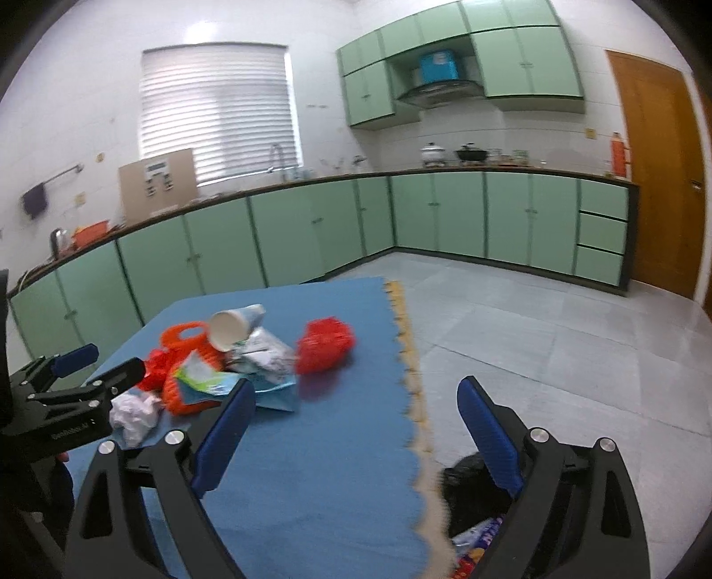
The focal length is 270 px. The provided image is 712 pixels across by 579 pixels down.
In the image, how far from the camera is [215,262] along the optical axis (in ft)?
4.920

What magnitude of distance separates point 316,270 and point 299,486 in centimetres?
192.1

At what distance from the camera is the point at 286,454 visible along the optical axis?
0.635 feet

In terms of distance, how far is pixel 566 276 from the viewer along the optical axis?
1520 mm

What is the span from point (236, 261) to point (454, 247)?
1676mm

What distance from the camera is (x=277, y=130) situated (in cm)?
202.6

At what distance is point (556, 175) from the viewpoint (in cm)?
130.2

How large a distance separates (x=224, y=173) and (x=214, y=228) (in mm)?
739

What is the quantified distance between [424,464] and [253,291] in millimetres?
502

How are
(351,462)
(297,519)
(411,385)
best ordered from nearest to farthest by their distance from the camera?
1. (297,519)
2. (351,462)
3. (411,385)

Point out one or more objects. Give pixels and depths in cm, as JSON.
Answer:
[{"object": "range hood", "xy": [441, 91], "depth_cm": 169.6}]

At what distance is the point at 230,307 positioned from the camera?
0.506m

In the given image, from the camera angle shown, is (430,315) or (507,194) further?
(507,194)

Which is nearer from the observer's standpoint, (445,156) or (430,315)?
(430,315)

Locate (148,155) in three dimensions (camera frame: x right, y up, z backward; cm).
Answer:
(-152.7, 109.5, -135.3)

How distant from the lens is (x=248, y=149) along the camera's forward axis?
75.16 inches

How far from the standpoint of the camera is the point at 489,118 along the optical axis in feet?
6.071

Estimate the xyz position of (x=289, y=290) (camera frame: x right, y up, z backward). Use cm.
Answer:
(-13.3, 2.9, -53.9)
